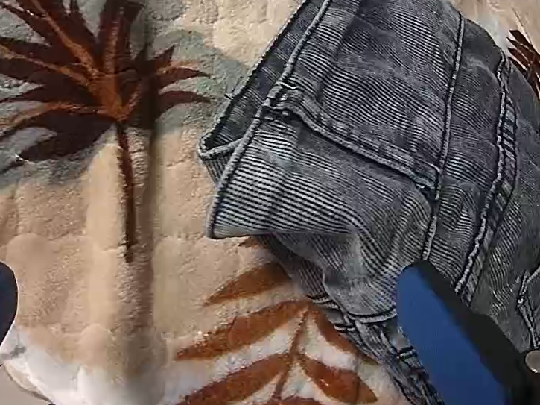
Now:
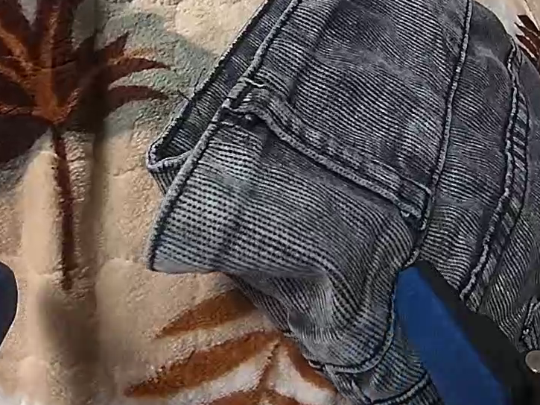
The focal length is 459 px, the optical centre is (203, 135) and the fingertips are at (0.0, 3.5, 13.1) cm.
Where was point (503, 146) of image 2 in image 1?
[494, 140]
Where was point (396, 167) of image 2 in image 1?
[409, 151]
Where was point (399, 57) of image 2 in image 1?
[404, 66]
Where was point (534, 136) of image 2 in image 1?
[521, 133]
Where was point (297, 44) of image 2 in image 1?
[321, 54]
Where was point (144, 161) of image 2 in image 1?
[193, 152]
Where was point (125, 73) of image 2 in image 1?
[173, 80]
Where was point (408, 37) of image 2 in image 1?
[411, 50]
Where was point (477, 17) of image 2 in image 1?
[469, 33]
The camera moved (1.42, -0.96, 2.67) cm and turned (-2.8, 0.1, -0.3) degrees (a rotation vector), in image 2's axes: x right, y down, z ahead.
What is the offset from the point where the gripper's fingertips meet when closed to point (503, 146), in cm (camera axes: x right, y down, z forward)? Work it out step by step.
Match in image 1: (494, 140)
Lens distortion: noticeable, but triangulation still works here
With the camera's turn undone = (494, 140) rotated by (2.8, -0.1, 0.3) degrees = (493, 119)
Parallax in y = 119 - 146 = -27 px
Pixels from centre = 119 - 135 = -16 px
Depth = (focal length * move down - pixels from centre * move ahead) / parallax = (459 * (-0.96) - (-16) * 2.67) / (-27) = (-440.64 - (-42.72)) / (-27) = -397.92 / (-27) = 14.7 cm
Right of the camera: about 11.4 cm
Down from the camera: about 0.4 cm
From the fingertips = (right, down, depth) - fingertips = (11.4, 0.4, 14.7) - (0.0, 3.5, 13.1) = (11.4, -3.1, 1.6) cm
Between the fingers? no
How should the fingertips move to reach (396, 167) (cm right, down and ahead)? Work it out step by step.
Match in image 1: (409, 151)
Lens distortion: noticeable, but triangulation still works here
With the camera's turn undone = (409, 151) rotated by (2.8, -0.1, 0.3) degrees = (408, 130)
Parallax in y = 130 - 167 = -37 px
Pixels from centre = 130 - 135 = -5 px
Depth = (focal length * move down - pixels from centre * move ahead) / parallax = (459 * (-0.96) - (-5) * 2.67) / (-37) = (-440.64 - (-13.35)) / (-37) = -427.29 / (-37) = 11.5 cm
Right of the camera: about 5.2 cm
Down from the camera: about 0.9 cm
From the fingertips = (right, down, depth) - fingertips = (5.2, 0.9, 11.5) - (0.0, 3.5, 13.1) = (5.2, -2.6, -1.6) cm
Between the fingers? no
